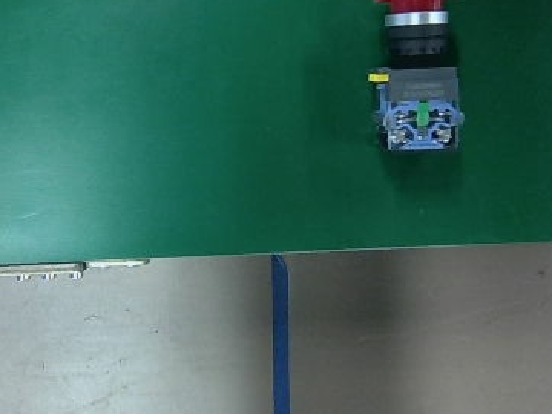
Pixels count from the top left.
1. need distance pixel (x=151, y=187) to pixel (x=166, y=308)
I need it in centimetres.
It comes to 10.6 cm.
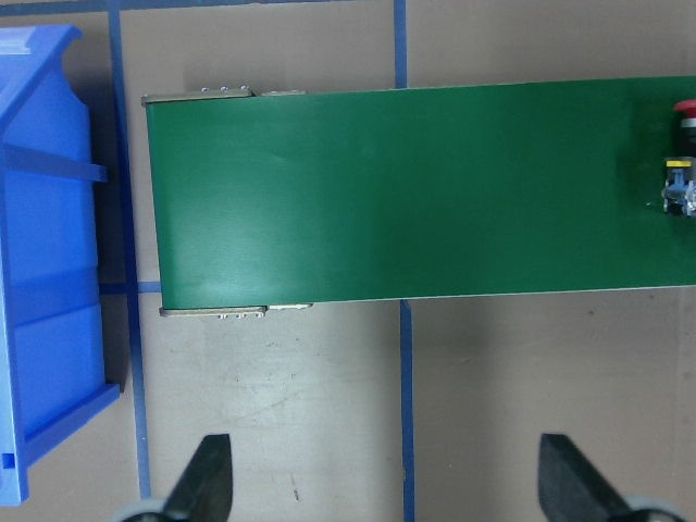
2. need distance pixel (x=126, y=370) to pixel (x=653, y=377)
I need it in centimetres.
It comes to 46.2 cm.
